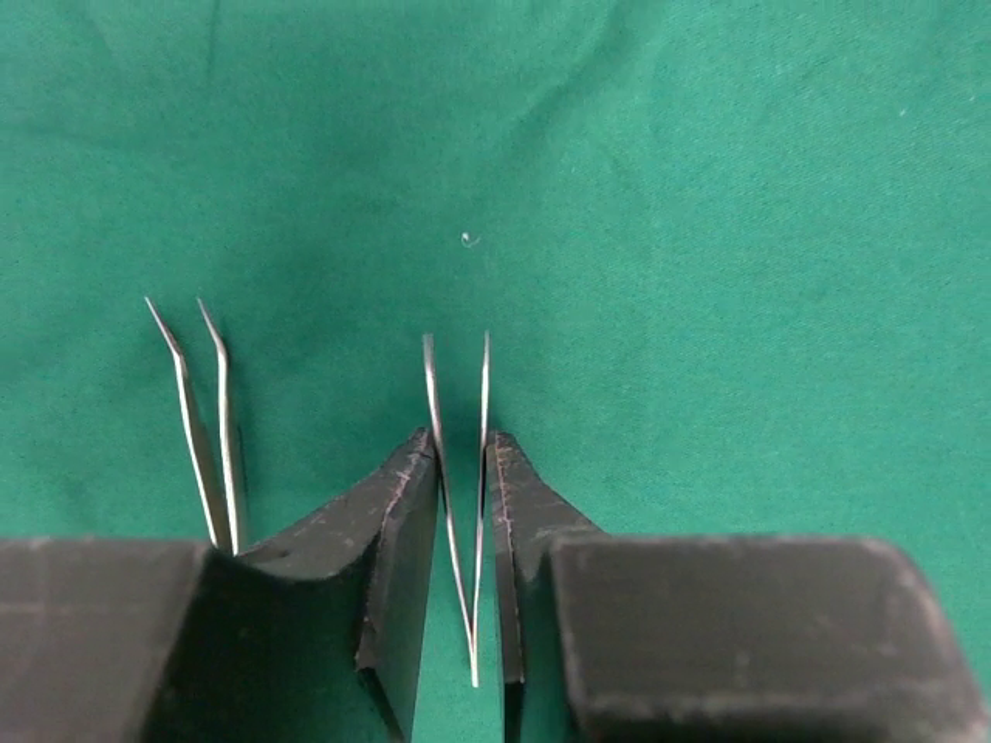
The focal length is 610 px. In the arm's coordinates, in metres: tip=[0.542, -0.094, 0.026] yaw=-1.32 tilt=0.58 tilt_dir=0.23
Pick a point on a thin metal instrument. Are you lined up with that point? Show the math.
Thin metal instrument: pixel (222, 502)
Spot straight below the gripper: (462, 436)
Gap right in the picture ≈ -0.064 m
Gap up in the picture ≈ -0.020 m
Picture right, in the arm's axes = (cos(yaw), sin(yaw)) = (cos(-1.32), sin(-1.32)) = (0.248, -0.969)
Picture up, in the arm's axes = (-sin(yaw), cos(yaw)) = (0.969, 0.248)
Move = gap right · picture right + gap up · picture up = -0.064 · (0.248, -0.969) + (-0.020) · (0.969, 0.248) = (-0.035, 0.057) m
New position = tip + move = (0.542, -0.094) + (-0.035, 0.057) = (0.507, -0.037) m
Distance to move = √((-0.035)² + 0.057²) = 0.067 m
Lined up (within 0.02 m)? 0.067 ≥ 0.02, so no
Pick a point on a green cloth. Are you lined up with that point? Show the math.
Green cloth: pixel (720, 262)
Spot straight below the gripper: (462, 436)
Gap right in the picture ≈ 0.060 m
Gap up in the picture ≈ 0.045 m
Picture right, in the arm's axes = (cos(yaw), sin(yaw)) = (cos(-1.32), sin(-1.32)) = (0.248, -0.969)
Picture up, in the arm's axes = (-sin(yaw), cos(yaw)) = (0.969, 0.248)
Move = gap right · picture right + gap up · picture up = 0.060 · (0.248, -0.969) + 0.045 · (0.969, 0.248) = (0.058, -0.047) m
New position = tip + move = (0.542, -0.094) + (0.058, -0.047) = (0.600, -0.141) m
Distance to move = √(0.058² + (-0.047)²) = 0.075 m
Lined up (within 0.02 m)? 0.075 ≥ 0.02, so no
